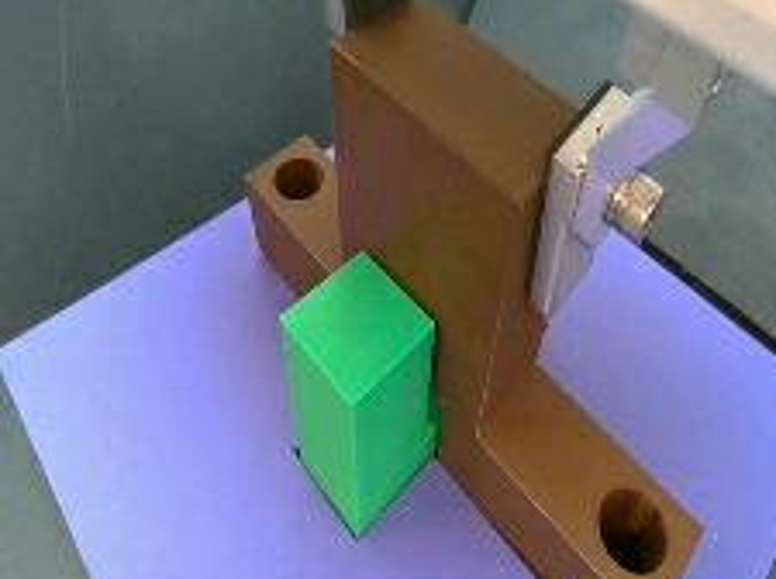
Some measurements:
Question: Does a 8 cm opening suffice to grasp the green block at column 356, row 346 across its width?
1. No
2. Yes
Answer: 2. Yes

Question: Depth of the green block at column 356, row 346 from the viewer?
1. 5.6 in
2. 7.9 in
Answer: 1. 5.6 in

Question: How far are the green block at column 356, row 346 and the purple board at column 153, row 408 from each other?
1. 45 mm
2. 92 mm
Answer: 2. 92 mm

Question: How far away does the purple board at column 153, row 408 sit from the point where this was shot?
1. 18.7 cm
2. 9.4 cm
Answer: 1. 18.7 cm

